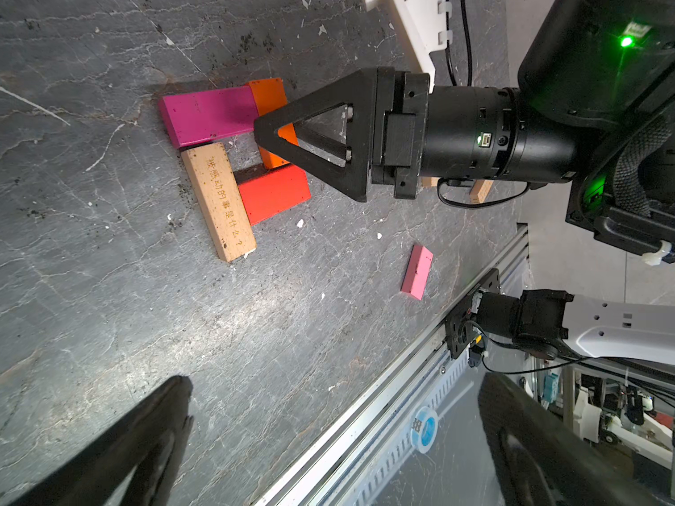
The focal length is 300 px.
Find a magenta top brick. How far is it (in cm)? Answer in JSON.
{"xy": [205, 116], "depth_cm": 19.6}
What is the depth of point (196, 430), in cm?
21.5
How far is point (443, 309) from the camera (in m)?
0.460
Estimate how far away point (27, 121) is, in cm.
15.1
